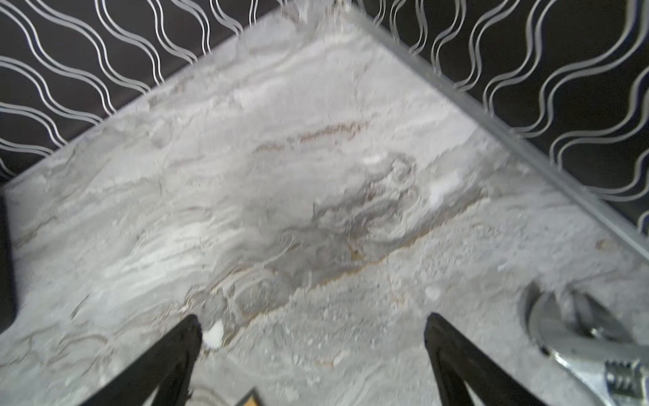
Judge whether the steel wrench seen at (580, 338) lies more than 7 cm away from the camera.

yes

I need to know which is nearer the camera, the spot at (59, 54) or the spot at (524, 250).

the spot at (524, 250)

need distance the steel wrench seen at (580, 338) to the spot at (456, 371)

13.9 cm

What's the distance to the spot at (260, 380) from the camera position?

17.1 cm

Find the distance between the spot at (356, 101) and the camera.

24.9 cm

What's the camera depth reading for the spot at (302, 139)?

24.4 cm

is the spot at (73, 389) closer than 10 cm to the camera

no

